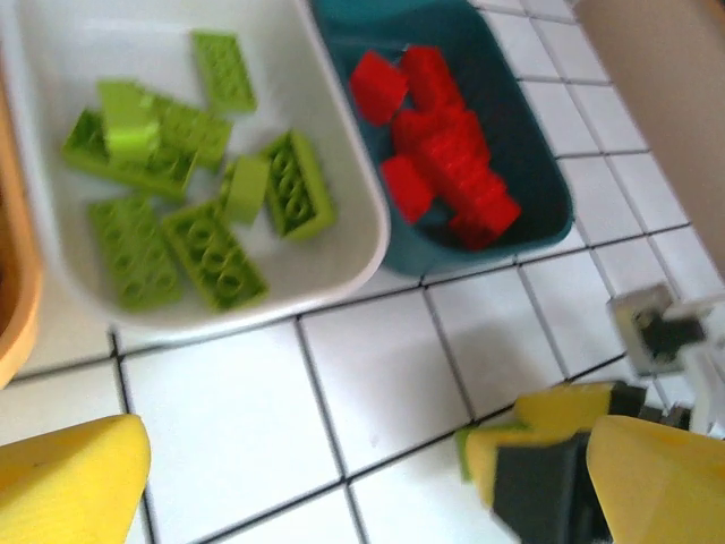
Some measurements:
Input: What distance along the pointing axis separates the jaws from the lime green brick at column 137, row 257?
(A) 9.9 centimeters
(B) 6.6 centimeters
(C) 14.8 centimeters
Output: C
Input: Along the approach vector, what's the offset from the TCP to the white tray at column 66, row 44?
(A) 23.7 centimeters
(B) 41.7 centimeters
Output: A
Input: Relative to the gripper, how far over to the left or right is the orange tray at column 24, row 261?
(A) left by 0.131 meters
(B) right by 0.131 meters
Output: A
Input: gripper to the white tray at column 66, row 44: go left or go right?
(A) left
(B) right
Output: A
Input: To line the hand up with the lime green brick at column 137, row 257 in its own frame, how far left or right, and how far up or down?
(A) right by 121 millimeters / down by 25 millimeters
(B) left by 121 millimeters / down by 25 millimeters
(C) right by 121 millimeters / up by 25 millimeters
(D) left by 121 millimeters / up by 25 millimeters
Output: B
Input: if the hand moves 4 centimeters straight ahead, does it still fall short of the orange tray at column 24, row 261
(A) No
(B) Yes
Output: B
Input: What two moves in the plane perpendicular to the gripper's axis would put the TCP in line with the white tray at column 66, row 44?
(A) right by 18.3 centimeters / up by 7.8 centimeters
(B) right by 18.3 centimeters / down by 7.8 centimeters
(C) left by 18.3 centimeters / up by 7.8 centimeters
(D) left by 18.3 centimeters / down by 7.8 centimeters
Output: C
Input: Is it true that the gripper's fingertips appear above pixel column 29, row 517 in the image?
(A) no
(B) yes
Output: B
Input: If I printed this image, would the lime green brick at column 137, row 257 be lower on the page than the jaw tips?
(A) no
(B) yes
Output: A
